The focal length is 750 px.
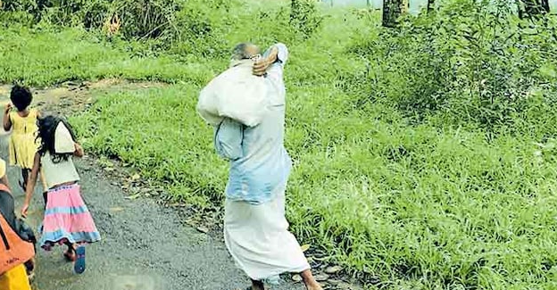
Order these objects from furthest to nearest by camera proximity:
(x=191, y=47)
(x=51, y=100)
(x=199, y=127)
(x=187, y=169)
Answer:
1. (x=191, y=47)
2. (x=51, y=100)
3. (x=199, y=127)
4. (x=187, y=169)

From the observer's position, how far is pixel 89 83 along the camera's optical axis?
34.6 feet

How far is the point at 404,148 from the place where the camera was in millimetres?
7288

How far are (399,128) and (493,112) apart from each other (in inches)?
40.1

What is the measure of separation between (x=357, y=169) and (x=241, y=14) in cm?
994

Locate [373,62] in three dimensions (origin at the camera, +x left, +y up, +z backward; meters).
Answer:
(-1.34, 1.17, -10.45)

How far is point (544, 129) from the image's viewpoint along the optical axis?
773cm

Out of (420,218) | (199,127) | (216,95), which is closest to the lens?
(216,95)

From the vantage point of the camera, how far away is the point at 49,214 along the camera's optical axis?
5.00 meters

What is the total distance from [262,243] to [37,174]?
5.43 feet

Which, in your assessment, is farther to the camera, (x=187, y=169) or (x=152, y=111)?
(x=152, y=111)

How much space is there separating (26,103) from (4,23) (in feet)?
31.8

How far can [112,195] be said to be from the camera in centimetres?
671

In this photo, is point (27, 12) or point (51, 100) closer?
point (51, 100)

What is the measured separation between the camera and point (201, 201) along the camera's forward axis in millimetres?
6467

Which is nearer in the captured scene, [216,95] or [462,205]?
[216,95]

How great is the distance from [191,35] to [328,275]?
852 cm

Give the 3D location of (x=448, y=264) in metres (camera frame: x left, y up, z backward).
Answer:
(-1.16, -0.81, -5.11)

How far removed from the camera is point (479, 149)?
277 inches

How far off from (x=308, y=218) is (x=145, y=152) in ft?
7.30

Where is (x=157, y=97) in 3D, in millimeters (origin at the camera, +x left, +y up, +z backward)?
(1535, 601, -9436)

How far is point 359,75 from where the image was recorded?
390 inches

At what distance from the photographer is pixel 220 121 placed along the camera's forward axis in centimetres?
441
